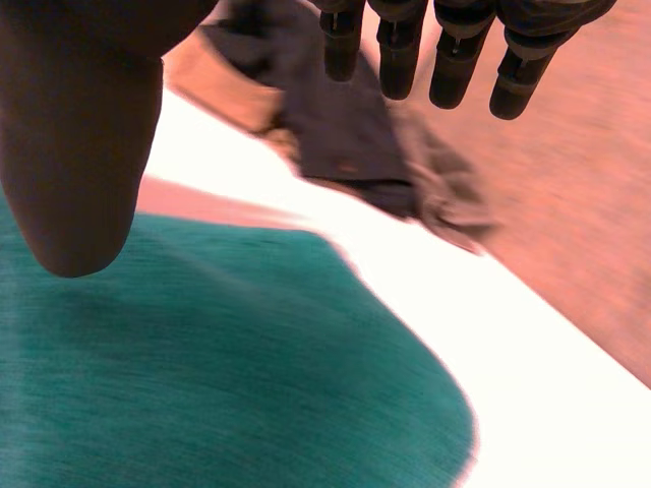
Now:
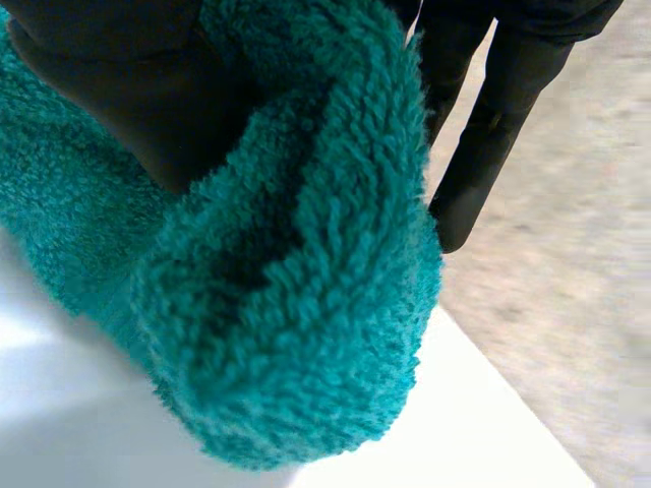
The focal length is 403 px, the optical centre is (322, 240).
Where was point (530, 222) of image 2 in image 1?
out of view
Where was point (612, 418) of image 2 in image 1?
out of view
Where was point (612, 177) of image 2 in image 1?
out of view
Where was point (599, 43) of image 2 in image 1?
out of view
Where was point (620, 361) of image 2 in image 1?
out of view
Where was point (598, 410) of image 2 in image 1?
out of view
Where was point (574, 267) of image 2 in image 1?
out of view
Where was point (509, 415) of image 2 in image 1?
out of view
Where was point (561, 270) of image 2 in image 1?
out of view
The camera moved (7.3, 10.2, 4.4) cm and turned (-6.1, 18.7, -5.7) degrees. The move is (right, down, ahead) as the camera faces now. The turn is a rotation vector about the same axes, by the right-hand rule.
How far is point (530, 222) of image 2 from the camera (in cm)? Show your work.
Match in image 1: out of view, so can't triangulate
Depth by eye ≈ 56.2 cm
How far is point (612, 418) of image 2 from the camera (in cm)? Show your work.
Match in image 1: out of view, so can't triangulate
Depth by eye ≈ 49.6 cm
